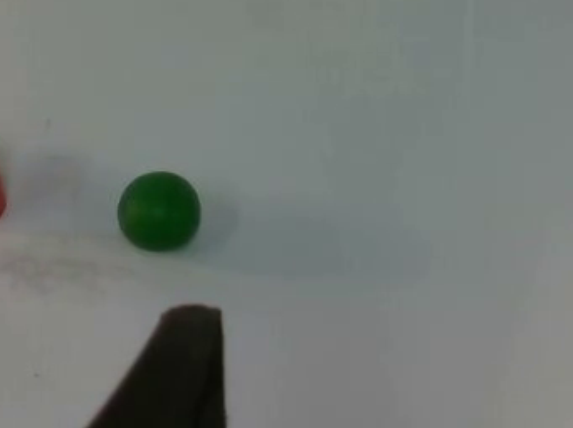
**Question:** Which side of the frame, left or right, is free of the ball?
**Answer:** right

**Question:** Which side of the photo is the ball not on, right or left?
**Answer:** right

